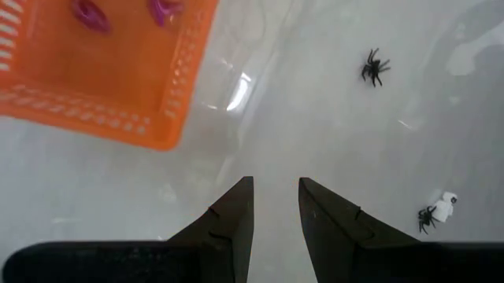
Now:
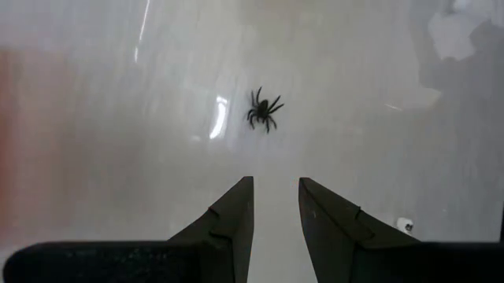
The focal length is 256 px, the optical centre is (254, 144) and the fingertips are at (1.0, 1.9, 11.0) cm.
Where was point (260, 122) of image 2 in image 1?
[370, 77]
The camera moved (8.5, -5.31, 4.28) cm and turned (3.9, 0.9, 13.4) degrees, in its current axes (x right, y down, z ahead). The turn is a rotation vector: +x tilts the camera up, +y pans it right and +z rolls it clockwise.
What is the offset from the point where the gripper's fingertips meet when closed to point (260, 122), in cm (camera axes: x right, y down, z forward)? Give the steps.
Same point in image 1: (370, 77)
Lens distortion: small
Without the rotation = (370, 77) rotated by (-3.9, -0.9, -13.4) degrees = (347, 72)
Parallax in x = 347 − 260 = 87 px
Pixels from centre = 347 − 254 = 93 px
Depth = (focal length × move right − pixels from centre × move ahead) ÷ parallax = (256 × 8.5 − 93 × 4.28) ÷ 87 = (2176 − 398.04) ÷ 87 = 1777.96 ÷ 87 = 20.4 cm
Right of the camera = (x − centre x) × depth ÷ focal length = (260 − 254) × 20.4 ÷ 256 = 0.5 cm
Down from the camera = (y − centre y) × depth ÷ focal length = (122 − 144) × 20.4 ÷ 256 = -1.8 cm
Offset = (right, down, depth) − fingertips = (0.5, -1.8, 20.4) − (1.0, 1.9, 11.0) = (-0.5, -3.7, 9.4) cm
If I closed now, would that point be between the fingertips? no
